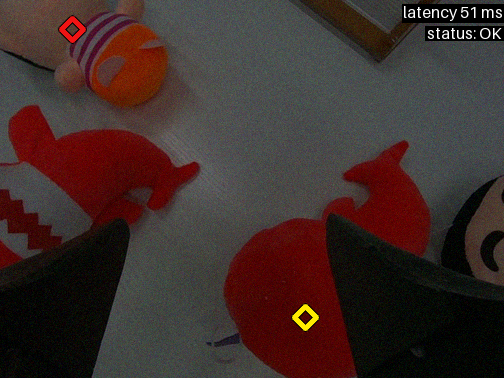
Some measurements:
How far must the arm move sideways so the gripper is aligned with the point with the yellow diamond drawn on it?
4.8cm to the right.

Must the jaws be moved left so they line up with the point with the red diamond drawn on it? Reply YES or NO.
YES.

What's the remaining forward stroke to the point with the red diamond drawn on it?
21.7cm.

